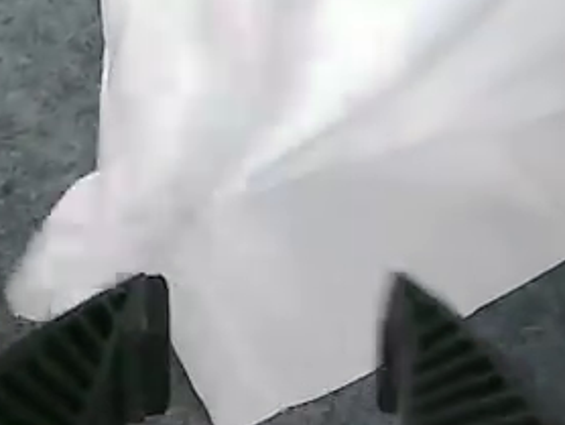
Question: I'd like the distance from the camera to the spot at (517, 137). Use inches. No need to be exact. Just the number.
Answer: 9

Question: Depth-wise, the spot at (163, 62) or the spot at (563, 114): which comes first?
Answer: spot at (163, 62)

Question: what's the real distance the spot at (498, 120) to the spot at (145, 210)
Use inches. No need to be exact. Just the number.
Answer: 3

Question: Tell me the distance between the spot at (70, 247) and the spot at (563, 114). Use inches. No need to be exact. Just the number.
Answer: 5

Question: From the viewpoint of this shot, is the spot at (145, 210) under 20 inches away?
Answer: yes

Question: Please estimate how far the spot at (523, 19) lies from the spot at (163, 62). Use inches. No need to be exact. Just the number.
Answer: 3

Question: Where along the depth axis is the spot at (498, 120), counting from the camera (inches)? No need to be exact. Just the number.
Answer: 9

